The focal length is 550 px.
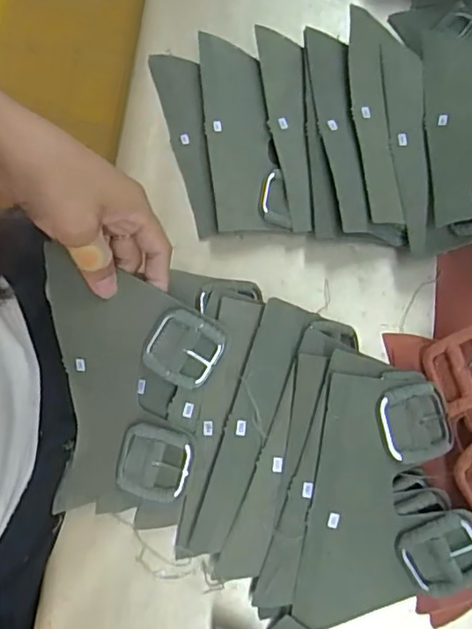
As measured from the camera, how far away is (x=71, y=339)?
0.36 metres

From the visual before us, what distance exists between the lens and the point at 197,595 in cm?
36.6

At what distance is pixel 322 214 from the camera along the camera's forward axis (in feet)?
1.29

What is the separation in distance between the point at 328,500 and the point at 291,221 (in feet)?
0.62

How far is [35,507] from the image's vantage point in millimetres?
363

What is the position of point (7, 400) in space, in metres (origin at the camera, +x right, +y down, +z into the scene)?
(-0.127, 0.047, 0.319)

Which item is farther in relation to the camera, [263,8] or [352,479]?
[263,8]

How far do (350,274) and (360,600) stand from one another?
211 millimetres

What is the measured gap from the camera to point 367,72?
0.39m

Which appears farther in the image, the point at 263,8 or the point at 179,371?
the point at 263,8

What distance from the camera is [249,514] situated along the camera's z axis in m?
0.35

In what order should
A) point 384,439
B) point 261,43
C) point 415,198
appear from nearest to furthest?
point 384,439 < point 415,198 < point 261,43

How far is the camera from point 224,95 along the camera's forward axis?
1.370ft

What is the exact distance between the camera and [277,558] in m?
0.35

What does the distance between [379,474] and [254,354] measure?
103 mm

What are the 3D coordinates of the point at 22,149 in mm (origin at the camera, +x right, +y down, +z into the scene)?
(-112, -87, 291)

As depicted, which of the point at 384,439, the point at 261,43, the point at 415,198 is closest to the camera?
the point at 384,439

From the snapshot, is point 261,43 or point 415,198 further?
point 261,43

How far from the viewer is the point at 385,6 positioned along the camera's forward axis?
0.45 meters

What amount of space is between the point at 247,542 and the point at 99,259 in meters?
0.19

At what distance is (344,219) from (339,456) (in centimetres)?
15.8

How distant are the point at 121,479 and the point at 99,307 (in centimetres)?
11.0

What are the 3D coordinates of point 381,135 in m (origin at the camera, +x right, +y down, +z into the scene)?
(0.106, -0.130, 0.390)
